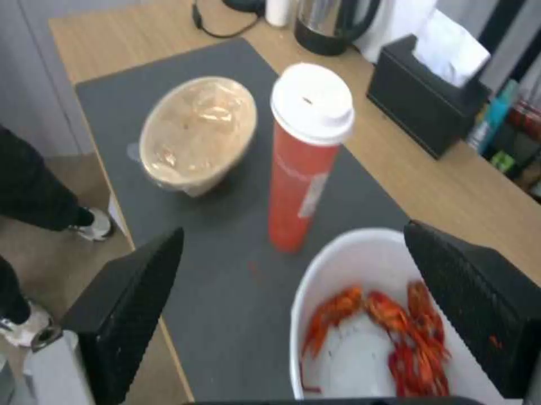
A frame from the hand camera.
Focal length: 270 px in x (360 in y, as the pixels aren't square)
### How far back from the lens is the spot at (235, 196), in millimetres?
449 millimetres

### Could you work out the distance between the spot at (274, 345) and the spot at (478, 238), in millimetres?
394 millimetres

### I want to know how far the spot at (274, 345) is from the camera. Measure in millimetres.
344 millimetres

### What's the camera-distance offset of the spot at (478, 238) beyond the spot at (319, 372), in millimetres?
149 millimetres

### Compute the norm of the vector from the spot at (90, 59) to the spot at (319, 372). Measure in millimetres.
642 millimetres

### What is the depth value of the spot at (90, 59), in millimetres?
583 millimetres

